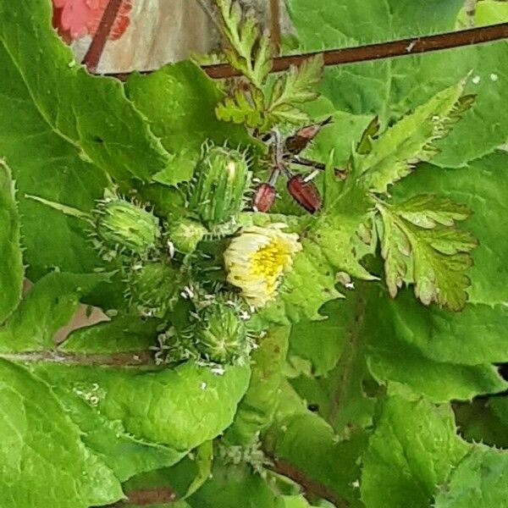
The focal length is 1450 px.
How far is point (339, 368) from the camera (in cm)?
32.2
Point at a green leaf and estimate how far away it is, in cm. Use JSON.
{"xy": [159, 400], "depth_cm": 24.3}
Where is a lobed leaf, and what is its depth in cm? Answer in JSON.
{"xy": [427, 250], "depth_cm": 25.0}
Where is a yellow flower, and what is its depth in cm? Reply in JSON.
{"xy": [260, 261], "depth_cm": 21.9}
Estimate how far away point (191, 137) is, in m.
0.261
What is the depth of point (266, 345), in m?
0.272
